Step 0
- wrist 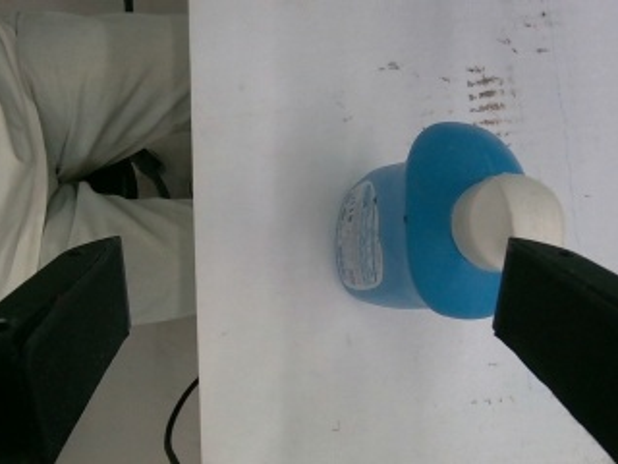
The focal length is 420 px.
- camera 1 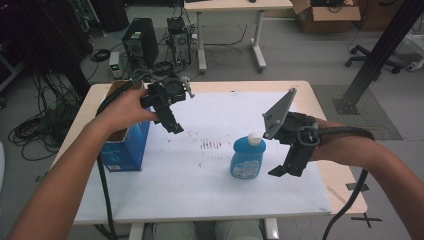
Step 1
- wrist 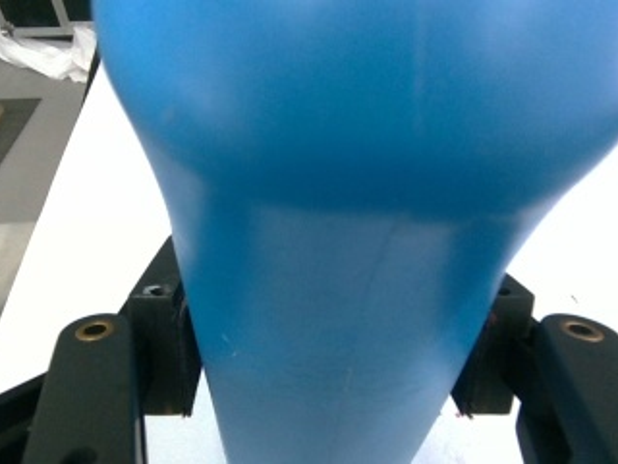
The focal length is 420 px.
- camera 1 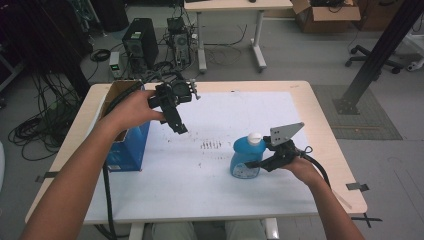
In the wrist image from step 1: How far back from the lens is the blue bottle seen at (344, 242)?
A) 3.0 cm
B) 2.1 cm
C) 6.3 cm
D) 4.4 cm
D

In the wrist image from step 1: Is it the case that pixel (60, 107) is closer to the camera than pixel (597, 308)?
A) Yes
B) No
B

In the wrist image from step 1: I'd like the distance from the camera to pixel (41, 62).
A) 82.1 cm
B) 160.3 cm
B

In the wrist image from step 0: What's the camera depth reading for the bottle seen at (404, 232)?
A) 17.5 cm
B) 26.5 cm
A

